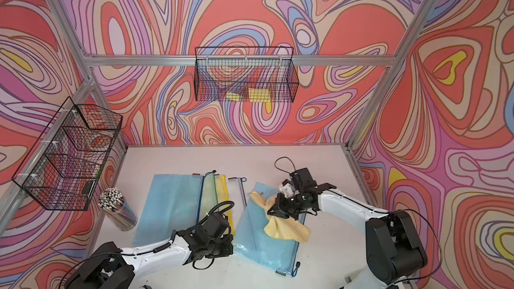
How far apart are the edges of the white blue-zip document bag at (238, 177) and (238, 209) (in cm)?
15.6
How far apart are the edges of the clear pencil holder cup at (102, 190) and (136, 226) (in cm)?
20.8
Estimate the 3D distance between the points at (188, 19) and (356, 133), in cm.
93.4
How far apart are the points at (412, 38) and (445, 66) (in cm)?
19.0
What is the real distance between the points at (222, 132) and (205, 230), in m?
0.65
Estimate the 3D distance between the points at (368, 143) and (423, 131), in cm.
32.4
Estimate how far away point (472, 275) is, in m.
0.65
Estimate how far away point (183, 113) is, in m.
1.12
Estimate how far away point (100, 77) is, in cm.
97.3
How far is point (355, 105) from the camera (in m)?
1.10
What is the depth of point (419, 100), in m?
0.82
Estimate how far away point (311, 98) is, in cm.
107.0
